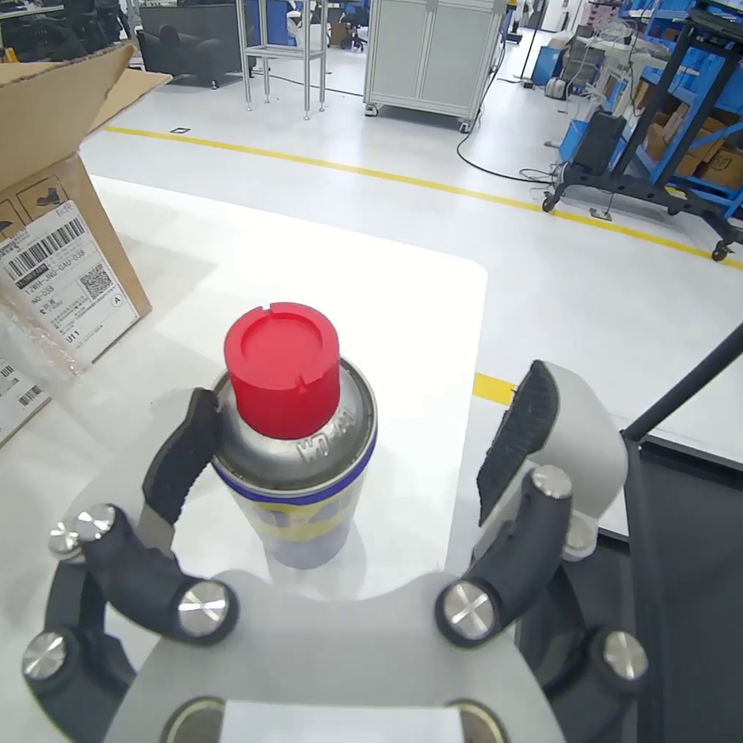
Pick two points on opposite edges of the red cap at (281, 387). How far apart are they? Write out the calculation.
Actual size ≈ 4.1 cm
Edge pixels: (280, 302), (283, 439)
Size in pixels = √((283 − 280)² + (439 − 302)²) = 137 px
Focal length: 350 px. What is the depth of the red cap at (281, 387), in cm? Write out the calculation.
Depth = focal length × actual size ÷ size in pixels = 350 × 4.1 ÷ 137 = 10.5 cm
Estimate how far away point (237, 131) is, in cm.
251.8
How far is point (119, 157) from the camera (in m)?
2.14
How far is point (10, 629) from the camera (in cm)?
19.7
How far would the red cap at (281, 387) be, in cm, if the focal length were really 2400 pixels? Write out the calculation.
Depth = focal length × actual size ÷ size in pixels = 2400 × 4.1 ÷ 137 = 71.8 cm
